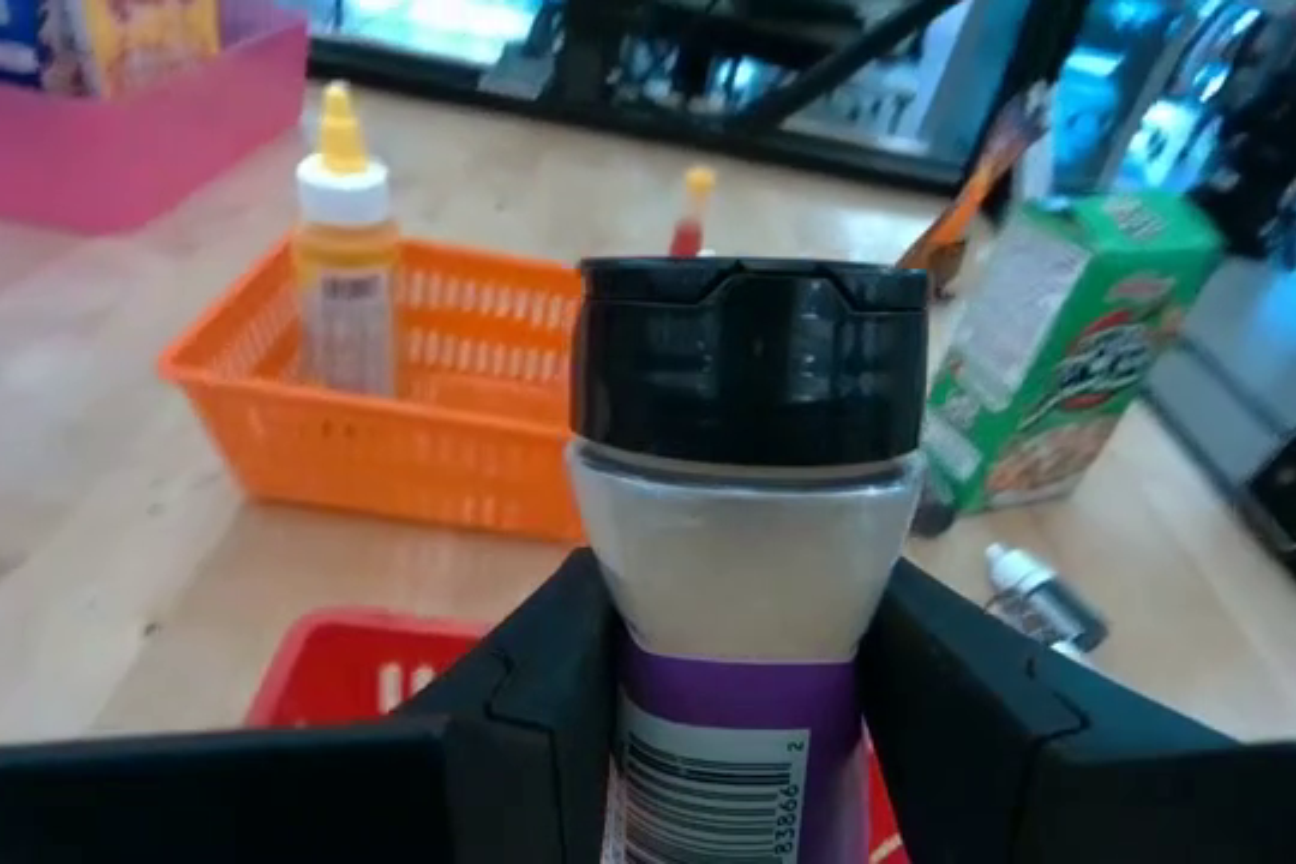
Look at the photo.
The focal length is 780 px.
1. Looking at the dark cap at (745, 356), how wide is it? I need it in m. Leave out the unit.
0.02
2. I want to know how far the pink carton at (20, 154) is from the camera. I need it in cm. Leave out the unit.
35
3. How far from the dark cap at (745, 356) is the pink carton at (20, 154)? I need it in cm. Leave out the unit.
43
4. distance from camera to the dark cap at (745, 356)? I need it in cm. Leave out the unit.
7
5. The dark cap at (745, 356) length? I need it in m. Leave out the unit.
0.04
